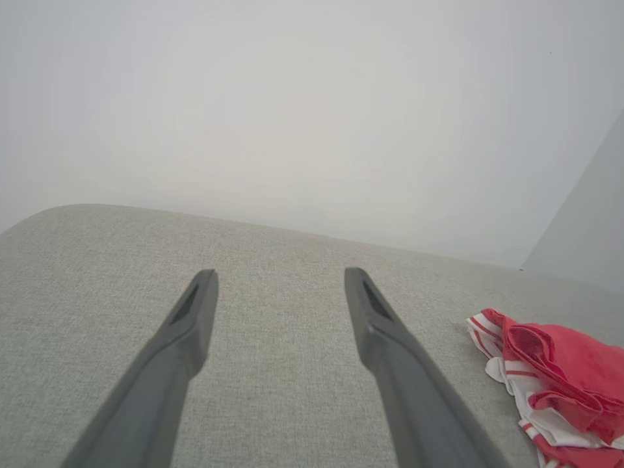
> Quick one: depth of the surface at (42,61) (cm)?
Roughly 44.3 centimetres.
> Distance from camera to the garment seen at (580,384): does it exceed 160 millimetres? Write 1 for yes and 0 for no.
1
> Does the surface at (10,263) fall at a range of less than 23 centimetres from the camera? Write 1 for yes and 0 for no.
0
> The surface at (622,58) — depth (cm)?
It's roughly 60.9 centimetres from the lens.
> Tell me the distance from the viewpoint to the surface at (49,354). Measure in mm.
218 millimetres or so.
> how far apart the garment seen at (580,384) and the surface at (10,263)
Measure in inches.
Looks like 20.9 inches.
